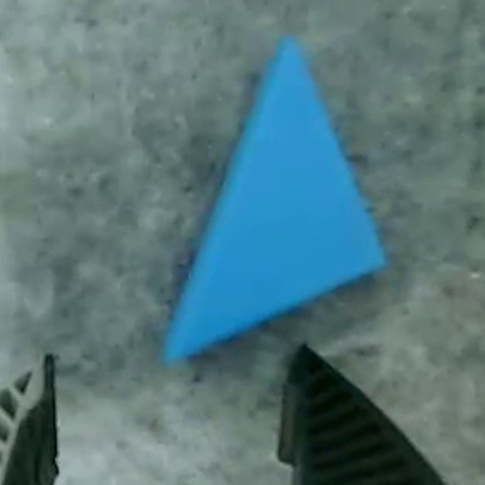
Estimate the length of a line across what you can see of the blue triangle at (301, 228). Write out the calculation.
True span ≈ 2.5 cm
Edge pixels: (217, 196), (383, 259)
Apparent span = √((383 − 217)² + (259 − 196)²) = 178 px
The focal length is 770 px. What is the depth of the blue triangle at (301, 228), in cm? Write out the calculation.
Distance = focal length × true span / apparent span = 770 × 2.5 / 178 = 10.8 cm
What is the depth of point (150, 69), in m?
0.109
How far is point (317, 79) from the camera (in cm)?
11.0
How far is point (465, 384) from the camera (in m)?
0.125
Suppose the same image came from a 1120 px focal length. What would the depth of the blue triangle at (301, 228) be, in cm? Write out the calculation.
Distance = focal length × true span / apparent span = 1120 × 2.5 / 178 = 15.7 cm
